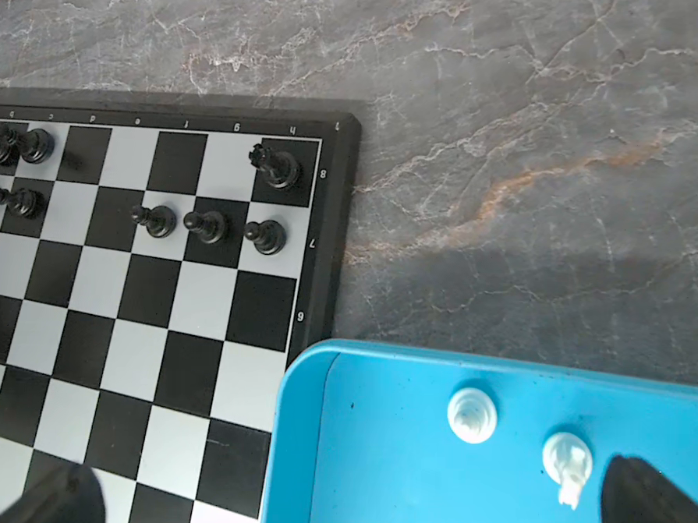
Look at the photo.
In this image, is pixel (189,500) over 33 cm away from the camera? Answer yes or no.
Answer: No.
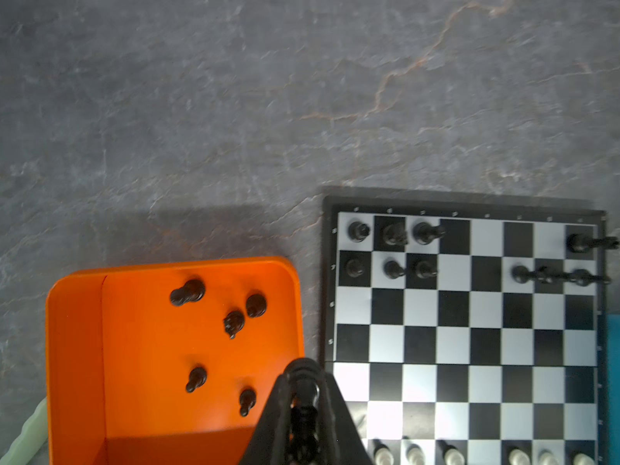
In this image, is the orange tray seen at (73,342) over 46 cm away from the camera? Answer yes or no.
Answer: No.
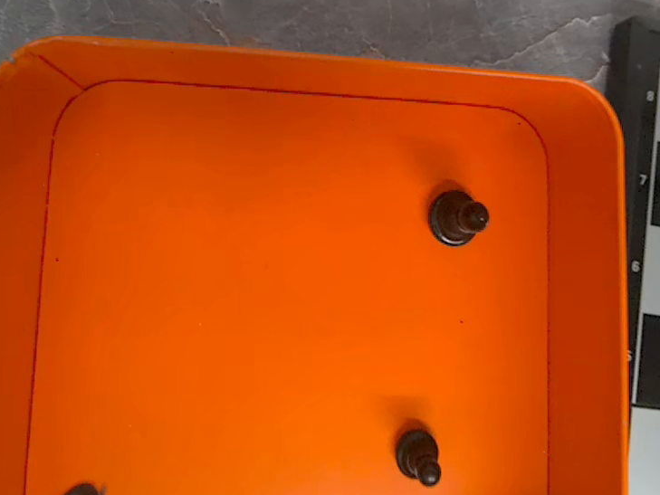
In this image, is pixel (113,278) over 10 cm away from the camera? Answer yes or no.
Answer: Yes.
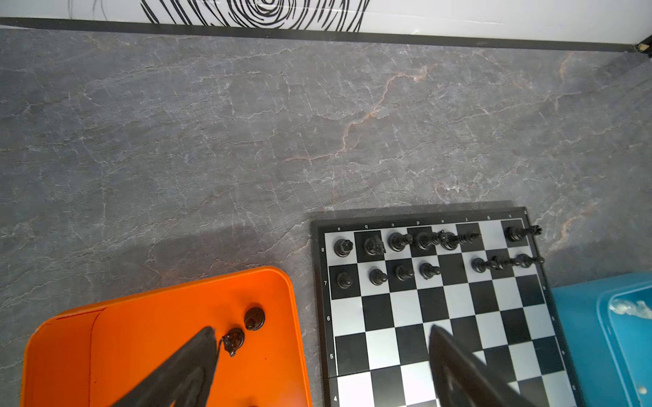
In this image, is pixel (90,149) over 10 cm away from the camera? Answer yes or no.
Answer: Yes.
